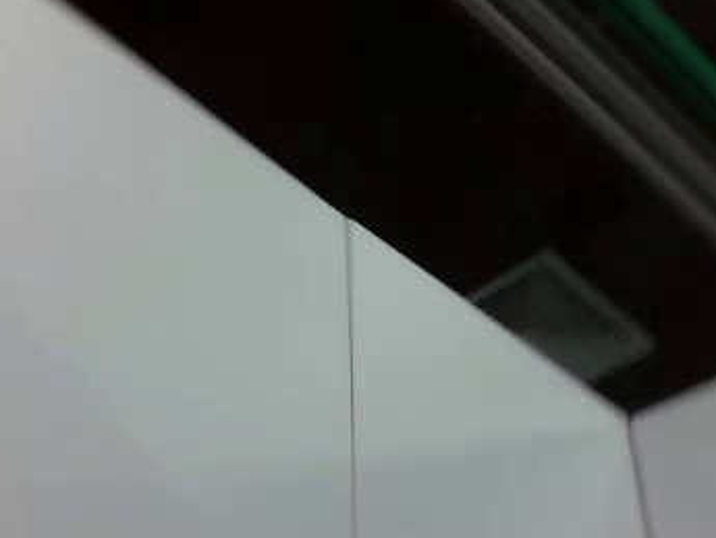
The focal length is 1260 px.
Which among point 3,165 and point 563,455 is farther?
point 563,455

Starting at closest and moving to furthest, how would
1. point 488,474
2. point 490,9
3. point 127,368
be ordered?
point 127,368 < point 488,474 < point 490,9

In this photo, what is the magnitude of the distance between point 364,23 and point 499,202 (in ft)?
1.713

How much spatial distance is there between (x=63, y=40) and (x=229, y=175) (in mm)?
137

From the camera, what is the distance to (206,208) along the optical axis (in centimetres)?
81.0

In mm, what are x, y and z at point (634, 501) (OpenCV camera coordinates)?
(231, 195, 1059)

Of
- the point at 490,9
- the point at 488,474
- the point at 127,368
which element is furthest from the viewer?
the point at 490,9

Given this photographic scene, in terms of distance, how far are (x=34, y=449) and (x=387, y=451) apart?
0.283 metres

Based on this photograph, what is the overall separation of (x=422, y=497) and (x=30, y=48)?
1.234ft

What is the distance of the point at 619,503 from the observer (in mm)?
1038

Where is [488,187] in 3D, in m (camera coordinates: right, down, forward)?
(0.246, -0.152, 2.409)

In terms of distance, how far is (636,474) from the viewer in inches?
42.85

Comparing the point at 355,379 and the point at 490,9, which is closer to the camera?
the point at 355,379

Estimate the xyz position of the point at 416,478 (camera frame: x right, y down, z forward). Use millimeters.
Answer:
(39, 140, 838)

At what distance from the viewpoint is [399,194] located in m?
2.370

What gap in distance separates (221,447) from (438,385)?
0.810 feet

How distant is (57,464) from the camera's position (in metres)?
0.616

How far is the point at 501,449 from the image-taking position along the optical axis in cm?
93.9

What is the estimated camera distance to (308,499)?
745 mm

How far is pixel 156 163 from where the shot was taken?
79.4 centimetres

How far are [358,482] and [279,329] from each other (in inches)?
4.33

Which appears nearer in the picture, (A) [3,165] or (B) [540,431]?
(A) [3,165]

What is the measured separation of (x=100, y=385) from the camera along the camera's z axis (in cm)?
66.5
